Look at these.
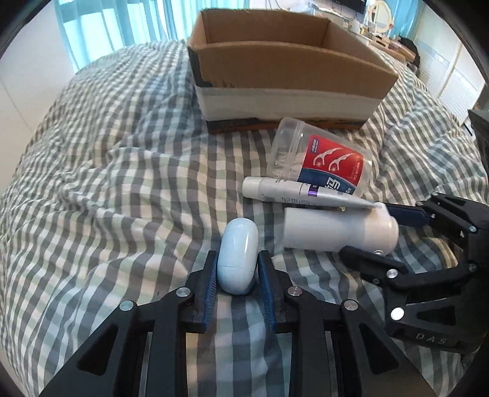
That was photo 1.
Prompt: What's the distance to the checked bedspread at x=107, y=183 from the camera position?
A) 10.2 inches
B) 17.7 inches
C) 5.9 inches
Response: C

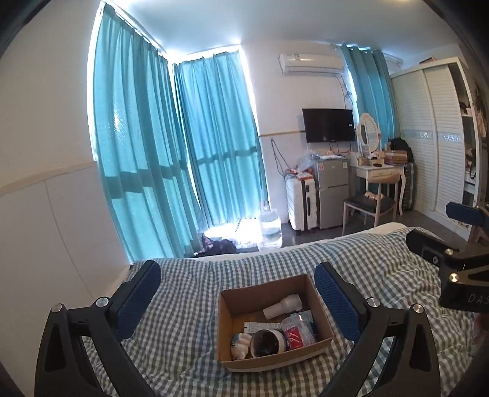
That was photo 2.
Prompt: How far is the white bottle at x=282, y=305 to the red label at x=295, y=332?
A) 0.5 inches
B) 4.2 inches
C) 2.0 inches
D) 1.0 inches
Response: B

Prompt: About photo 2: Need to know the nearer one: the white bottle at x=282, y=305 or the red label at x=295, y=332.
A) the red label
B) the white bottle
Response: A

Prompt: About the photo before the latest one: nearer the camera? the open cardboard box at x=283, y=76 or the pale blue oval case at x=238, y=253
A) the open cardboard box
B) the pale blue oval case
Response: B

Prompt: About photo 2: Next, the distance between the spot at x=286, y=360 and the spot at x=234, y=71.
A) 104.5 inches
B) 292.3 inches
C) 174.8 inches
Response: A

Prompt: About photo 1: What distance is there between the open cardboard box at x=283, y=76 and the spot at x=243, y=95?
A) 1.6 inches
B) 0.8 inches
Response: A

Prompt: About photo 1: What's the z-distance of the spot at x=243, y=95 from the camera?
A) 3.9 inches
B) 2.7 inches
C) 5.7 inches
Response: C

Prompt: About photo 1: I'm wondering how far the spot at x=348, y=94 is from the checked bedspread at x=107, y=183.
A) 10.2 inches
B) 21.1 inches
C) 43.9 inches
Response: A

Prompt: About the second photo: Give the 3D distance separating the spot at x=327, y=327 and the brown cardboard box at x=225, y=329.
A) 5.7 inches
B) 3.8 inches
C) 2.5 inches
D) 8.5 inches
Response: D

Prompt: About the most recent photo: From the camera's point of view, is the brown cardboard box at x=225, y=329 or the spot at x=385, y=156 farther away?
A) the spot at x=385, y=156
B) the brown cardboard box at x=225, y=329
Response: A

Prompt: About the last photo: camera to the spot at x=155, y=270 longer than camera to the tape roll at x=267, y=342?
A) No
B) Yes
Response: A

